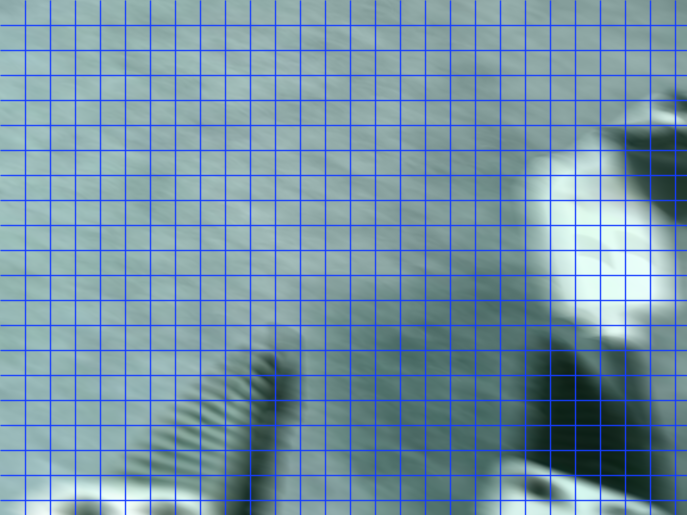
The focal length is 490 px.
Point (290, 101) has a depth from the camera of 14 centimeters.
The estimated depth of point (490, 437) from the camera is 13 centimeters.
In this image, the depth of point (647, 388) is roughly 13 centimeters.
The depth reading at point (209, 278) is 14 centimeters.
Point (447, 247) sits 14 centimeters from the camera.
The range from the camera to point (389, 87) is 14 centimeters.
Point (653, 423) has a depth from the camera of 13 centimeters.
